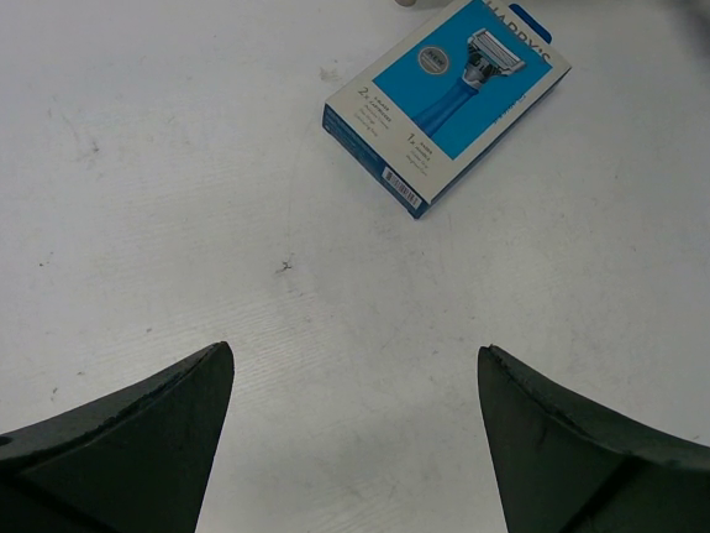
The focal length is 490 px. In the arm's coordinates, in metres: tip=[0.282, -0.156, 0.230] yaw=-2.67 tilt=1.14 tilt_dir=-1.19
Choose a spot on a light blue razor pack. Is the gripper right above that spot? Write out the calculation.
Light blue razor pack: pixel (429, 109)
Going straight down, the gripper lands at: (316, 391)
Offset right in the image ≈ 0.077 m
Offset up in the image ≈ 0.215 m
Image right, in the arm's axes = (cos(yaw), sin(yaw)) = (cos(-2.67), sin(-2.67)) = (-0.891, -0.454)
Image up, in the arm's axes = (-sin(yaw), cos(yaw)) = (0.454, -0.891)
Move = offset right × image right + offset up × image up = 0.077 × (-0.891, -0.454) + 0.215 × (0.454, -0.891) = (0.029, -0.227) m
Target = tip + move = (0.282, -0.156) + (0.029, -0.227) = (0.311, -0.383) m
Length of the move = √(0.029² + (-0.227)²) = 0.229 m
Lined up (within 0.02 m)? 0.229 ≥ 0.02, so no
